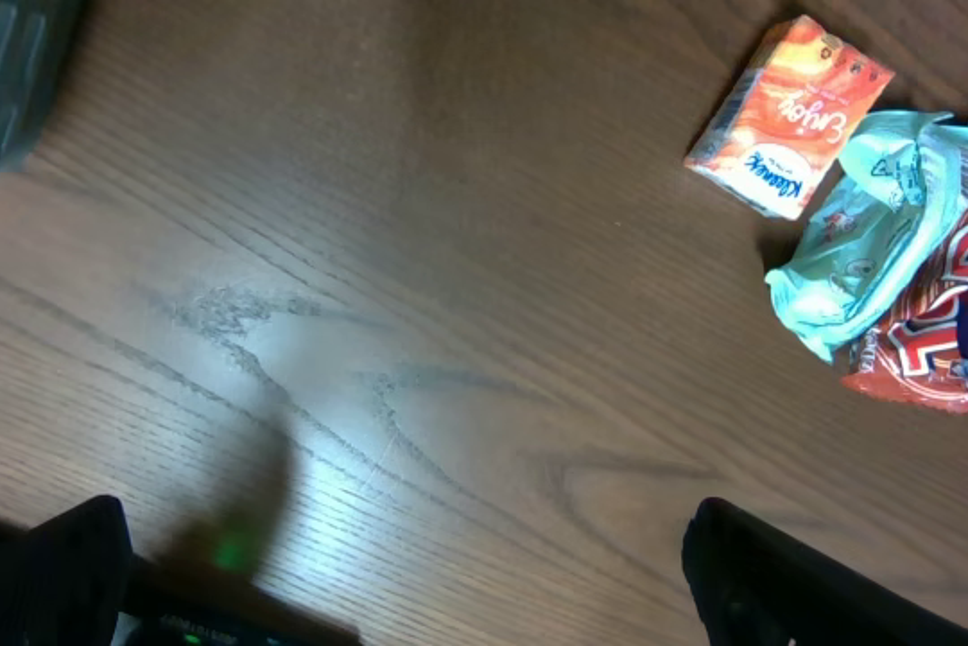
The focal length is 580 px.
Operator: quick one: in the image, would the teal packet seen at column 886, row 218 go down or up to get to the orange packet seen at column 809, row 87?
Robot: Up
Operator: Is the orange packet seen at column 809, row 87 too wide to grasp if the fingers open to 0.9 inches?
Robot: Yes
